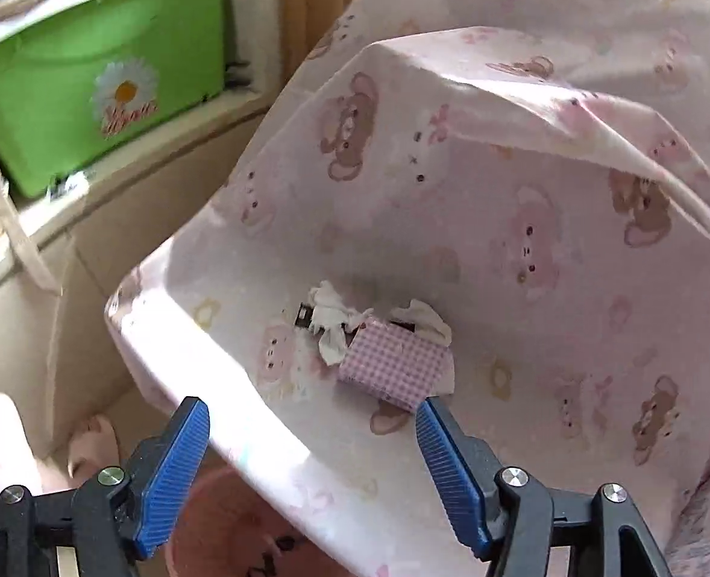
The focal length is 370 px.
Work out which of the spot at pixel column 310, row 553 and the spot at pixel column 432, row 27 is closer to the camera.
Closer: the spot at pixel column 432, row 27
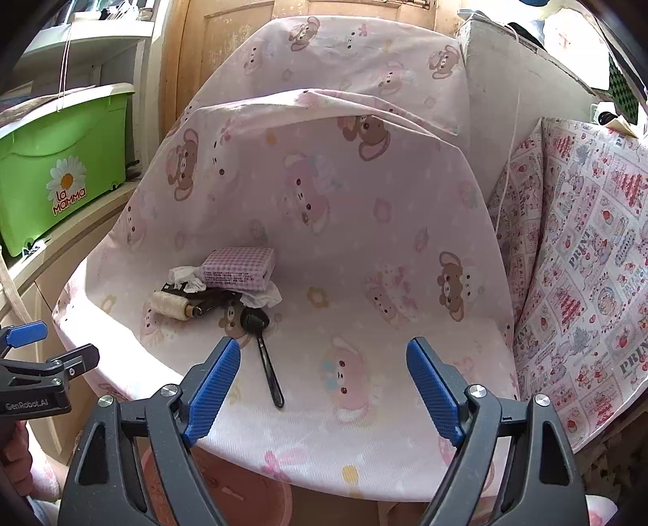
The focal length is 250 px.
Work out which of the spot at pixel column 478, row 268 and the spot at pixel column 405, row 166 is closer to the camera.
Closer: the spot at pixel column 405, row 166
